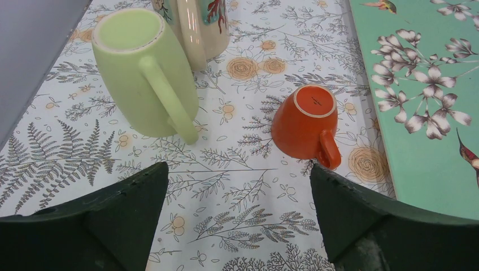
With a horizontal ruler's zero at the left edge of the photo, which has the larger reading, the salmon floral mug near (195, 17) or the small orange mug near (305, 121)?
the small orange mug
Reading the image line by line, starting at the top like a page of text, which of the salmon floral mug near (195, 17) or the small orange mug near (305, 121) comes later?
the small orange mug
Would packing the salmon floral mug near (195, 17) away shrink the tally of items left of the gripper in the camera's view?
yes
